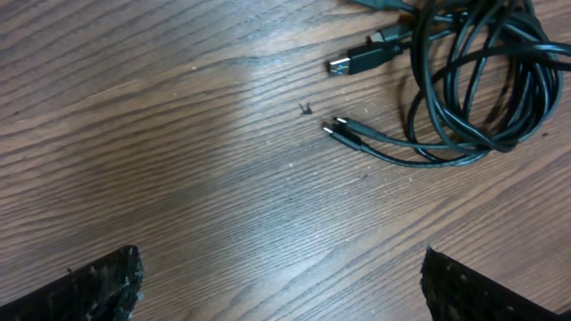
Q1. Does a leftward translation of the gripper move it away from the thin plug seen at (343,132)? (yes/no)
A1. Yes

Q2. Does the thin plug seen at (343,132) need to move down or up in the image so that it reaches the USB plug seen at (354,61)?
A2. Up

Q3. hey, is the gripper to the right of the USB plug seen at (354,61) right now? (yes/no)
A3. No

